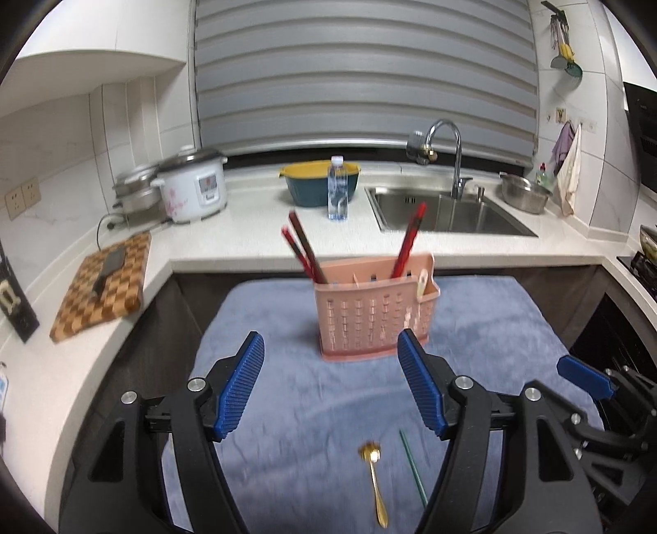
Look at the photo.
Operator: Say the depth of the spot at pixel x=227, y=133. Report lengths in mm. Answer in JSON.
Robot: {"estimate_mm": 950}
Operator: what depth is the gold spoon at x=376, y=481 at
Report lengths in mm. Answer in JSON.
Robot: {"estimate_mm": 216}
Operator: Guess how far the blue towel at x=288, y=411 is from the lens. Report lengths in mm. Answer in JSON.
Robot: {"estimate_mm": 308}
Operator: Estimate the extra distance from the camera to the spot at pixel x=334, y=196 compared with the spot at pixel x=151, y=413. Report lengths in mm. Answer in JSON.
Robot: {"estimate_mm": 623}
